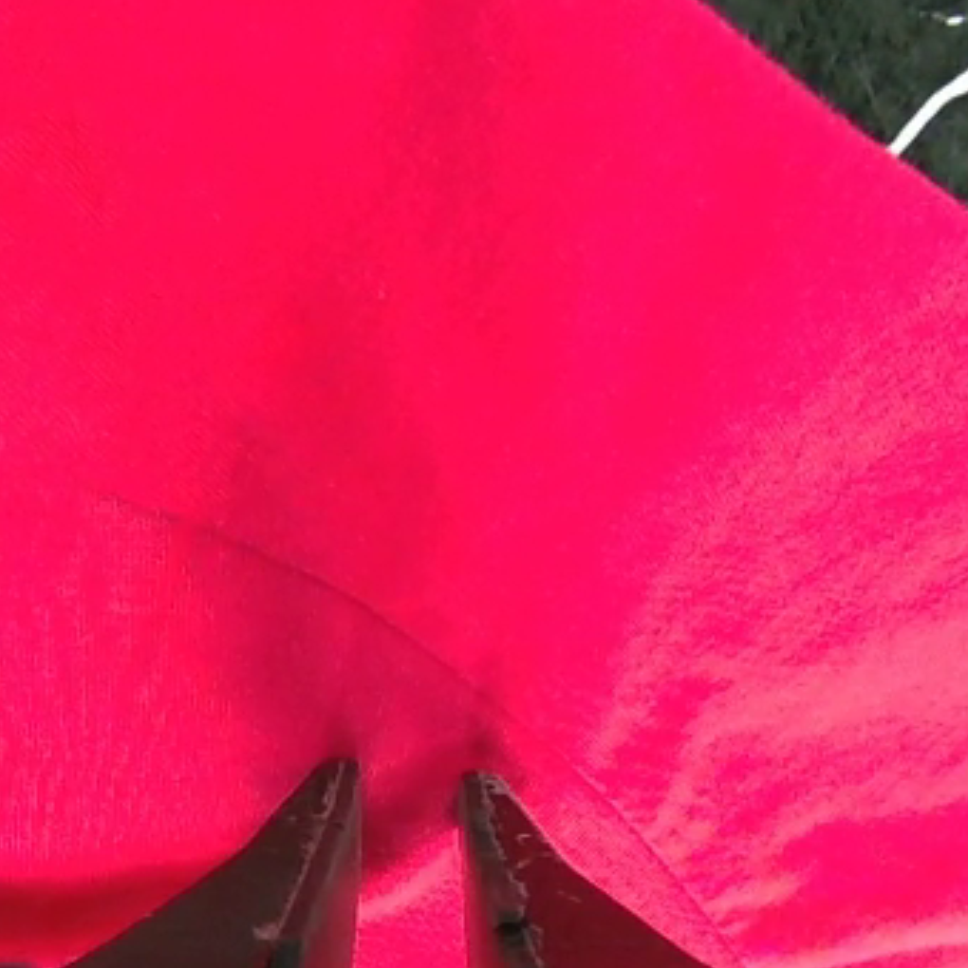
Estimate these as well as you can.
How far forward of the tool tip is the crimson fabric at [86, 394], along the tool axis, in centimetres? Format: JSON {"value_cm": 1.6}
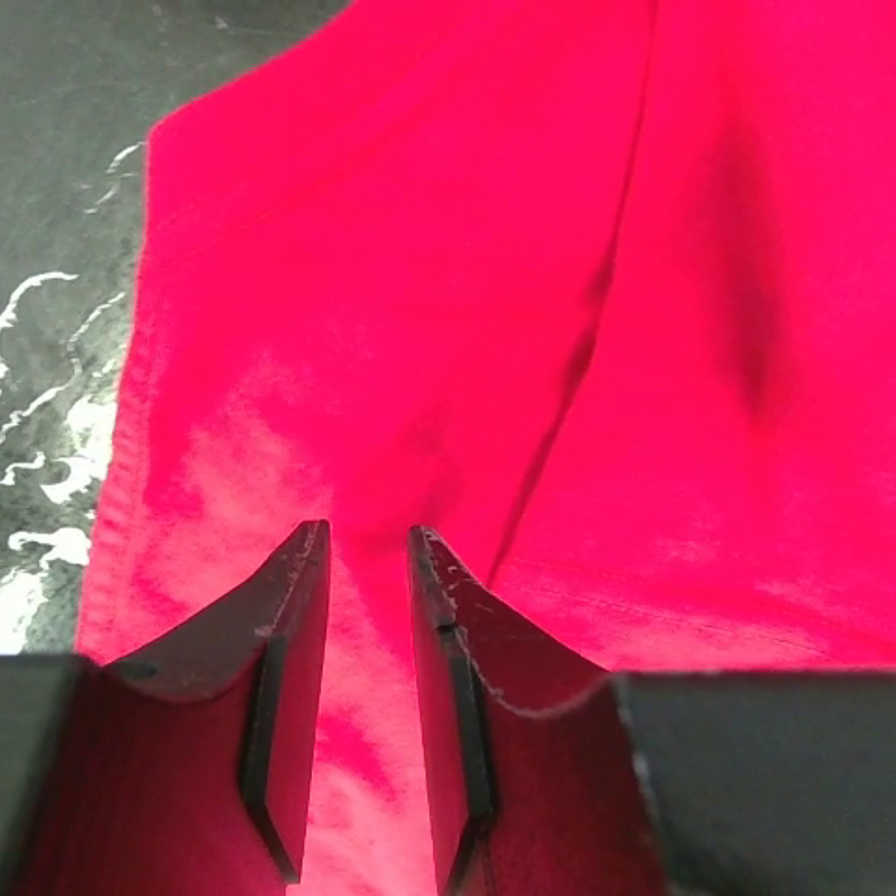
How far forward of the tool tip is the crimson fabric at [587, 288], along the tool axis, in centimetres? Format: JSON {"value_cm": 3.2}
